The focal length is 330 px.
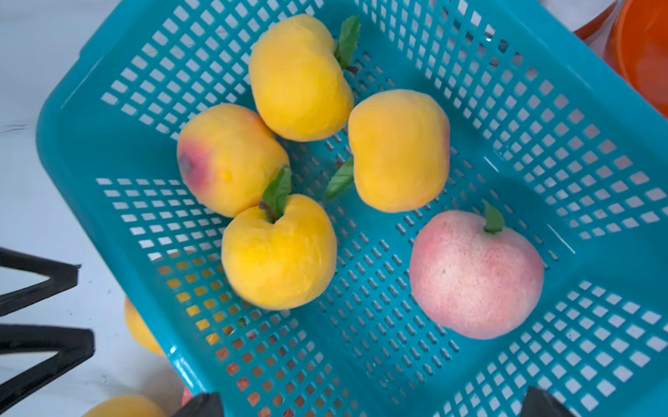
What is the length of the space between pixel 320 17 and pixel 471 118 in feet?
0.490

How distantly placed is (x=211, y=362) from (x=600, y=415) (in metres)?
0.203

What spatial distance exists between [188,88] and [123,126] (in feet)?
0.173

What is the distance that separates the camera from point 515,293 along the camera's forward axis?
0.177 meters

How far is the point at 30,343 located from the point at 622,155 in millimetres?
300

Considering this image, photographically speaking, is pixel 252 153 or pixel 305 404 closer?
pixel 305 404

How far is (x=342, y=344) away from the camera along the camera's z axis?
10.58 inches

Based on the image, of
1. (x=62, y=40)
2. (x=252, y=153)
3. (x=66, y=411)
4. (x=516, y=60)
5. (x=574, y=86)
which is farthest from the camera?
(x=62, y=40)

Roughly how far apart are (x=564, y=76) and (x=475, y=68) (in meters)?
0.061

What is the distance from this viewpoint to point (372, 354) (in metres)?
0.261

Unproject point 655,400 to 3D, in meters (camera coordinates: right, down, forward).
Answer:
(0.141, 0.079, 0.127)

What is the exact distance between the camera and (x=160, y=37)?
25.0 cm

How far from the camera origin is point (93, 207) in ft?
0.735

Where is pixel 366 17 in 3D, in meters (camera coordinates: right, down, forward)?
(0.028, -0.141, 0.269)

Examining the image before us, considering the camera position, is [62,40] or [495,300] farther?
[62,40]

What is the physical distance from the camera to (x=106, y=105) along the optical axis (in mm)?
250

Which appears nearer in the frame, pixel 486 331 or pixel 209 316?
pixel 486 331

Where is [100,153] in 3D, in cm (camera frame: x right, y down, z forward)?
(-16.2, -3.5, 25.7)

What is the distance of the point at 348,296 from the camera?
272 mm

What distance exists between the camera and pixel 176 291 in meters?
0.217

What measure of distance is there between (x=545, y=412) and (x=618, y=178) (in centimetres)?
14.1

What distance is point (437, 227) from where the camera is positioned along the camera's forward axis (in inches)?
7.82

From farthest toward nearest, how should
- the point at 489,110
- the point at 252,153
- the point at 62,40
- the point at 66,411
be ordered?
1. the point at 62,40
2. the point at 66,411
3. the point at 252,153
4. the point at 489,110
